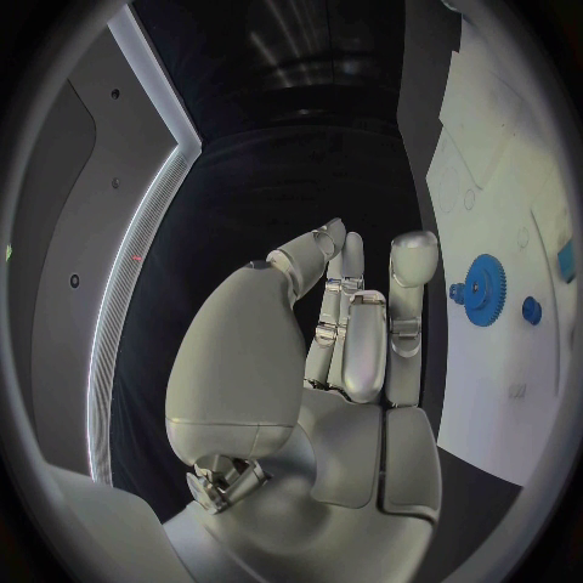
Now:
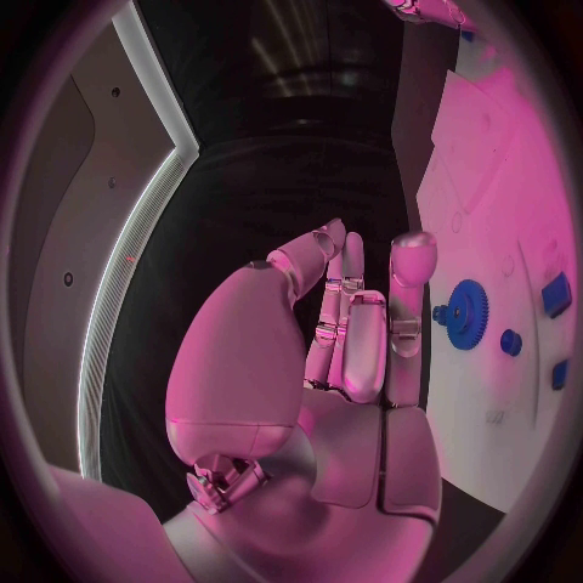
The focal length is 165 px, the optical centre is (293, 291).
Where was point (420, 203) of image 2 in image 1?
[431, 184]
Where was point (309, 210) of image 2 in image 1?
[315, 199]
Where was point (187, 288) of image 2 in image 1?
[194, 283]
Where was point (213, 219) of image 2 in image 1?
[218, 213]
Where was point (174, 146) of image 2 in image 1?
[176, 143]
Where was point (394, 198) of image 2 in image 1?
[400, 184]
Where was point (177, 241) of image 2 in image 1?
[183, 237]
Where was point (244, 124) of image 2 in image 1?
[246, 117]
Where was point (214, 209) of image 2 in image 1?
[219, 203]
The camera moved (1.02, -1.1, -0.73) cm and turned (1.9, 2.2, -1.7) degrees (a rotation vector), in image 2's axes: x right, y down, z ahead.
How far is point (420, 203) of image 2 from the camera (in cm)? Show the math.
Same point in image 1: (431, 184)
Lens distortion: too large to triangulate
Estimated depth ≈ 23.9 cm
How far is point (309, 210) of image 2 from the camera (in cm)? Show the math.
Same point in image 1: (315, 199)
Lens distortion: too large to triangulate
Estimated depth ≈ 73.7 cm
